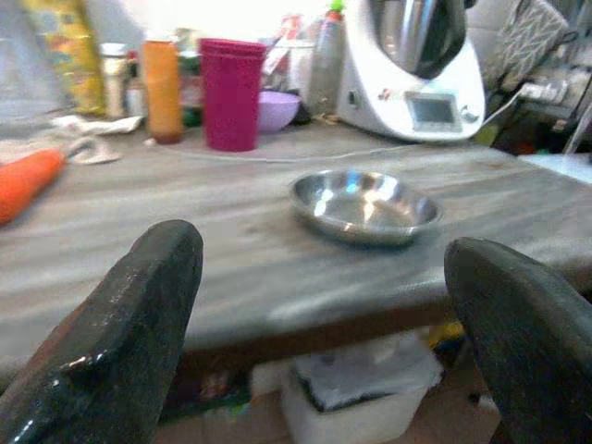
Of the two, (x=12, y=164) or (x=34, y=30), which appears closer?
(x=12, y=164)

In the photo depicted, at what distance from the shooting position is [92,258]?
11.69 inches

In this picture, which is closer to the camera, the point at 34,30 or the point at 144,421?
the point at 144,421

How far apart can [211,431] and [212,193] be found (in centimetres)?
74.2

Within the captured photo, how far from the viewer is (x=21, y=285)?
0.260m

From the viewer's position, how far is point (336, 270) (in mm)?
312

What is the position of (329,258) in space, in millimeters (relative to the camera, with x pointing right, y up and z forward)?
(27, -32, 327)

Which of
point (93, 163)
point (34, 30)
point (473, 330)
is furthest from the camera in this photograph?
point (34, 30)

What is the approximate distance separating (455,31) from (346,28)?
0.208 m

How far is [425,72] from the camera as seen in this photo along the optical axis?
74.4cm

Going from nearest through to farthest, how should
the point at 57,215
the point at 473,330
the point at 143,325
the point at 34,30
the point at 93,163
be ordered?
the point at 143,325 → the point at 473,330 → the point at 57,215 → the point at 93,163 → the point at 34,30

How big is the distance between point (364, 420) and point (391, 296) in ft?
2.218

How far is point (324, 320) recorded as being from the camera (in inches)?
10.84

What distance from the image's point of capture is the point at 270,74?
81.4 centimetres

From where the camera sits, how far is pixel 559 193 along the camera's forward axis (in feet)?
1.786

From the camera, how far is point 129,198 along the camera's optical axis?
1.333 ft

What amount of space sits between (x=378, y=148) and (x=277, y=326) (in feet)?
1.655

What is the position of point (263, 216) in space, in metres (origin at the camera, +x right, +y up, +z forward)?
(-0.037, 0.005, 0.387)

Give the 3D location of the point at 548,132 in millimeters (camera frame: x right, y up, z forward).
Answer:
(594, 211, 877)

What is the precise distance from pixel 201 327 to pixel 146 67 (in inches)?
17.98

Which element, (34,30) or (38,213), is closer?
(38,213)

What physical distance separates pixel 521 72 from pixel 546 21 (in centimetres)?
11.7

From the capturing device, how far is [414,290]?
301mm
